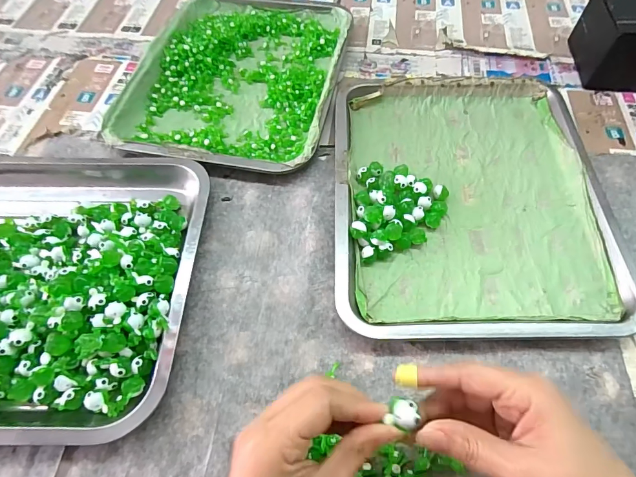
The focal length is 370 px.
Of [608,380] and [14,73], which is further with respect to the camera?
[14,73]

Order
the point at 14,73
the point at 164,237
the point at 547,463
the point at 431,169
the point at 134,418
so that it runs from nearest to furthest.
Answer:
1. the point at 547,463
2. the point at 134,418
3. the point at 164,237
4. the point at 431,169
5. the point at 14,73

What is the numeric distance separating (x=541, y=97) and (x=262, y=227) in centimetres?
35.8

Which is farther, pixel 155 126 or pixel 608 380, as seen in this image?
pixel 155 126

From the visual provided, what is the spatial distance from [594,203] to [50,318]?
48.7cm

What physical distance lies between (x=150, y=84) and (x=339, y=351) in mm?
395

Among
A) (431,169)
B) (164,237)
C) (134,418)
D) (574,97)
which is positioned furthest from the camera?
(574,97)

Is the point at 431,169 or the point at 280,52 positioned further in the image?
the point at 280,52

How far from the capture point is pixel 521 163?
1.277 feet

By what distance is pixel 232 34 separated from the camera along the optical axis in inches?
20.06

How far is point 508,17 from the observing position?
520mm

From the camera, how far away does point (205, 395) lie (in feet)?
0.99

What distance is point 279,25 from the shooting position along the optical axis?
1.704 ft

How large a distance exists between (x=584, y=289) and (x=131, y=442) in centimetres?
39.4

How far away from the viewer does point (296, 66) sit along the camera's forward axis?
0.48 metres

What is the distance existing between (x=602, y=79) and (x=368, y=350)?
43.7 cm

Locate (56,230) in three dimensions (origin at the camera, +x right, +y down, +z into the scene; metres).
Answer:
(-0.249, -0.008, 0.377)

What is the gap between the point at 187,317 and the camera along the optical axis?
1.097 ft

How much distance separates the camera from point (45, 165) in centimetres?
40.4

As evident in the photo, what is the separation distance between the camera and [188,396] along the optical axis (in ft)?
0.99

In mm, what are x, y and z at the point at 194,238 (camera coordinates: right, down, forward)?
(-112, 0, 351)

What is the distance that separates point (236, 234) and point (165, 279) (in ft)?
0.25

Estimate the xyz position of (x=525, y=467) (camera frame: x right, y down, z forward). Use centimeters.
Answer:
(10.1, 11.1, 17.3)
